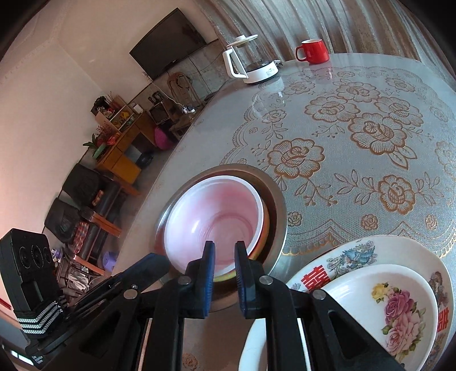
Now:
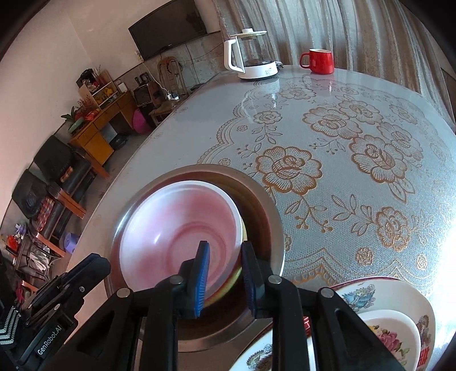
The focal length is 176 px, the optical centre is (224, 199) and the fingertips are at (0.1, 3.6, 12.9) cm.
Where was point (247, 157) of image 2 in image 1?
[260, 154]
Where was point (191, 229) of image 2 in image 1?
[222, 217]
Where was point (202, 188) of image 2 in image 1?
[228, 181]
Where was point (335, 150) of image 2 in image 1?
[335, 133]
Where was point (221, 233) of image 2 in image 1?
[247, 217]
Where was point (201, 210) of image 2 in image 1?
[229, 199]
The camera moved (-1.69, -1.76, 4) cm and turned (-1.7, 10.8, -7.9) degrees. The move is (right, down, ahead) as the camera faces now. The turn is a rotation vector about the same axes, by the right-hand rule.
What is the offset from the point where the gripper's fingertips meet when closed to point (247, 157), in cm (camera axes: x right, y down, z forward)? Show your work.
Match in image 1: (260, 154)
Lens distortion: too large to triangulate
Depth by eye ~ 24.6 cm
Right of the camera ~ 3.2 cm
Down from the camera ~ -6.1 cm
Offset = (right, down, depth) - fingertips = (3.2, -6.1, 24.6) - (0.1, 3.6, 12.9) = (3.1, -9.7, 11.7) cm
Between the fingers? no
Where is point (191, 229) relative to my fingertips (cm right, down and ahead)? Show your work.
Match in image 1: (222, 217)
Lens distortion: small
With the camera's turn undone = (222, 217) rotated by (1.7, -10.8, 7.9) degrees = (186, 209)
Shift in y = 209 - 229 = -20 px
Pixels from centre = 209 - 199 = 10 px
Depth = (focal length * move down - pixels from centre * move ahead) / shift = (176 * (-1.76) - 10 * 4) / (-20) = (-309.76 - 40) / (-20) = -349.76 / (-20) = 17.5 cm
Right of the camera = (x - centre x) * depth / focal length = (191 - 224) * 17.5 / 176 = -3.3 cm
Down from the camera = (y - centre y) * depth / focal length = (229 - 199) * 17.5 / 176 = 3.0 cm
Offset = (right, down, depth) - fingertips = (-3.3, 3.0, 17.5) - (0.1, 3.6, 12.9) = (-3.4, -0.6, 4.6) cm
Between the fingers? no
